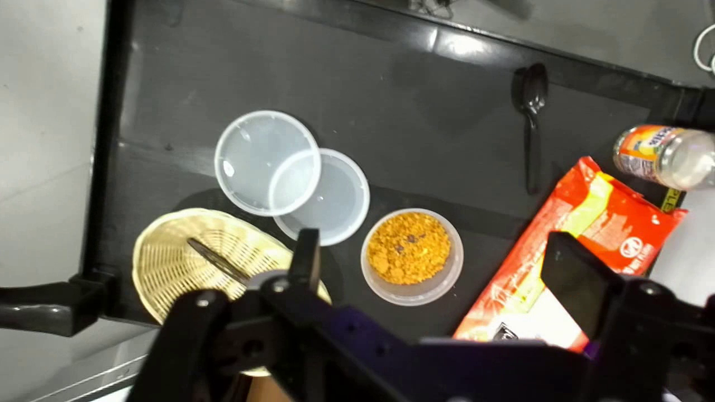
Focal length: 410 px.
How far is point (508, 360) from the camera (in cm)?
8.9
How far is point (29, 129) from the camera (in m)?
0.465
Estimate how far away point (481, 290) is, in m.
0.530
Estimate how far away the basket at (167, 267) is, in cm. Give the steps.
Physical size ≈ 15.5 cm
Edges: (132, 279), (266, 233)
Apparent size = √((266 - 132)² + (279 - 233)²) = 142 px
Distance = focal length × physical size / apparent size = 410 × 15.5 / 142 = 44.8 cm
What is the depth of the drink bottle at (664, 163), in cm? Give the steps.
Physical size ≈ 6.4 cm
Edges: (662, 184), (669, 126)
Apparent size = √((669 - 662)² + (184 - 126)²) = 58 px
Distance = focal length × physical size / apparent size = 410 × 6.4 / 58 = 45.2 cm
